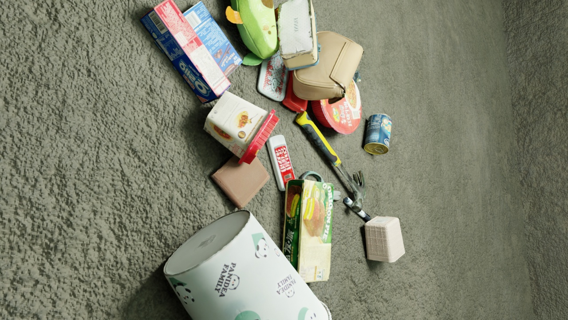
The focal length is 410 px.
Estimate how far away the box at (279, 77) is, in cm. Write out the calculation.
Edges: (265, 59), (295, 111)
Actual size across the line of sight ≈ 15.4 cm
Size in the image = √((295 − 265)² + (111 − 59)²) = 60 px
Distance from the camera = focal length × actual size / size in the image = 410 × 15.4 / 60 = 105.2 cm
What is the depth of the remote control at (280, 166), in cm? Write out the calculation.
Edges: (270, 137), (285, 190)
Actual size across the line of sight ≈ 13.5 cm
Size in the image = √((285 − 270)² + (190 − 137)²) = 55 px
Distance from the camera = focal length × actual size / size in the image = 410 × 13.5 / 55 = 100.6 cm
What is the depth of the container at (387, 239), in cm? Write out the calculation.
Edges: (384, 216), (384, 262)
Actual size across the line of sight ≈ 13.5 cm
Size in the image = 262 − 216 = 46 px
Distance from the camera = focal length × actual size / size in the image = 410 × 13.5 / 46 = 120.3 cm
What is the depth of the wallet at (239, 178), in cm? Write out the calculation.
Edges: (224, 193), (261, 162)
Actual size across the line of sight ≈ 10.6 cm
Size in the image = √((261 − 224)² + (193 − 162)²) = 48 px
Distance from the camera = focal length × actual size / size in the image = 410 × 10.6 / 48 = 90.5 cm
